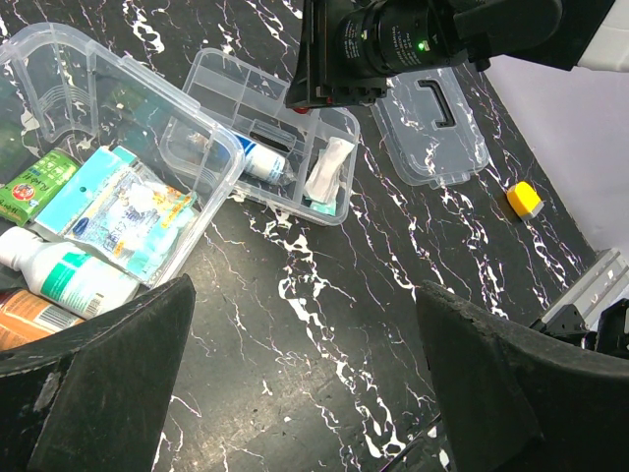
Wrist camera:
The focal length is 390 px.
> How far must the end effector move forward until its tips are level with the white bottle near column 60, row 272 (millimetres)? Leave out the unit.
77
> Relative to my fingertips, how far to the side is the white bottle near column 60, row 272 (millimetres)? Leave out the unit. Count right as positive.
-179
